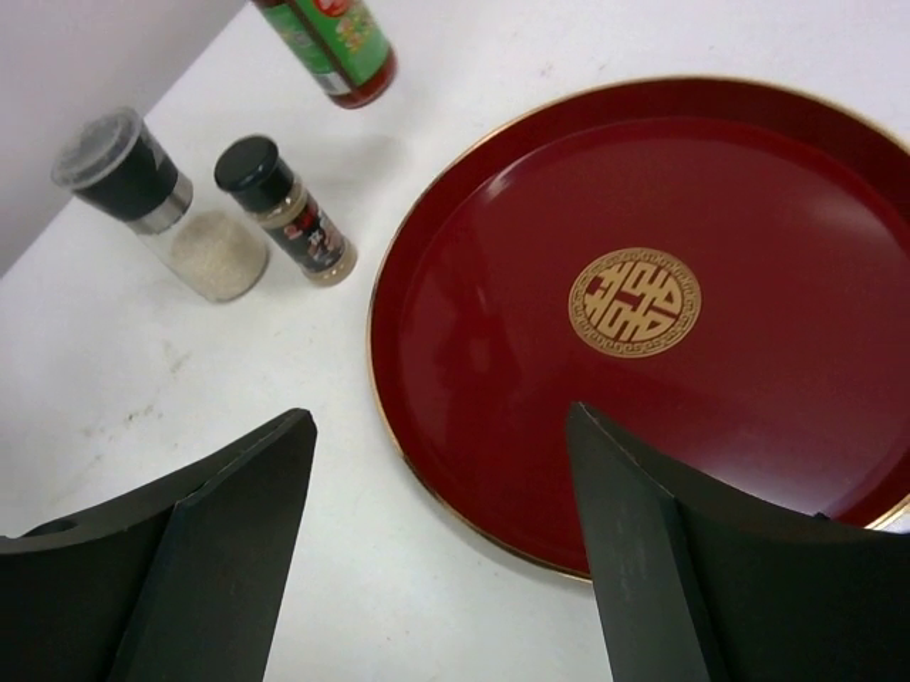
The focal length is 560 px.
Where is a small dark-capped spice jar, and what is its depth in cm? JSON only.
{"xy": [250, 171], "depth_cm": 31.0}
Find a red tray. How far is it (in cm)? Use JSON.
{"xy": [671, 255], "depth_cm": 31.6}
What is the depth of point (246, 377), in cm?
38.0
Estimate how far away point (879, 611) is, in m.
0.04
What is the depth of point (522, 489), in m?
0.28
